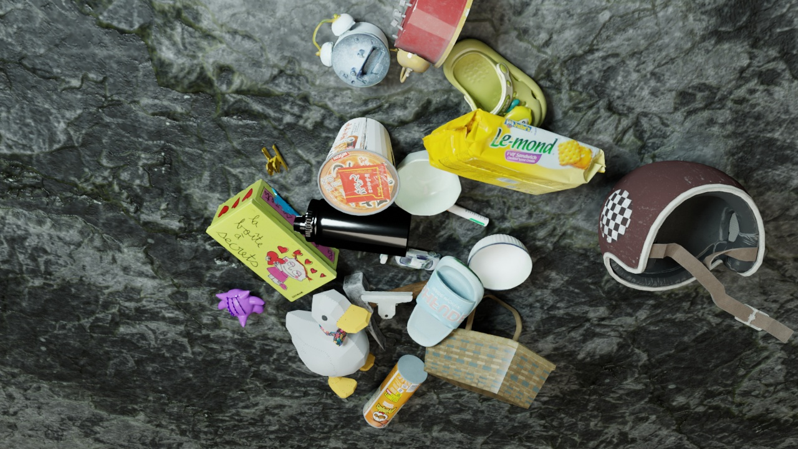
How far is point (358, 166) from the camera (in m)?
0.841
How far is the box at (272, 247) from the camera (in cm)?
105.1
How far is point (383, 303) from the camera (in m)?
1.113
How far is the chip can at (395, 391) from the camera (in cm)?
136.9
